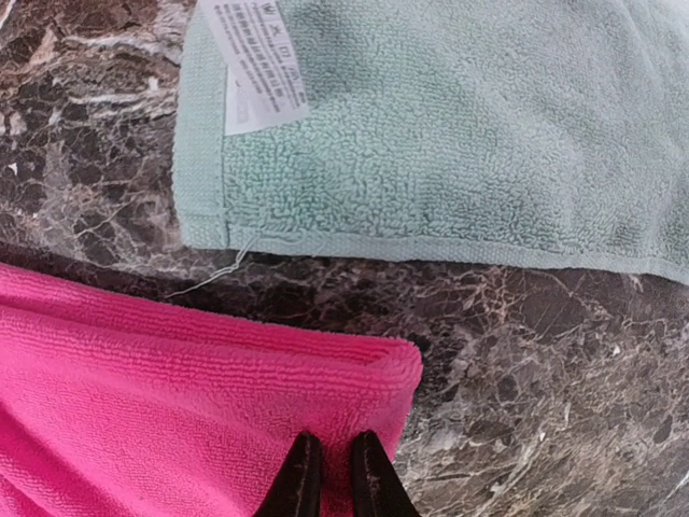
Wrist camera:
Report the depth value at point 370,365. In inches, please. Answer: approximately 3.5 inches
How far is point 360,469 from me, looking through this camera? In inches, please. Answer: approximately 2.8 inches
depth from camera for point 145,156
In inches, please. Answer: approximately 3.8 inches
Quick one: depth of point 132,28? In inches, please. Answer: approximately 3.6 inches
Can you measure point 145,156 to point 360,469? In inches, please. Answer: approximately 4.0 inches
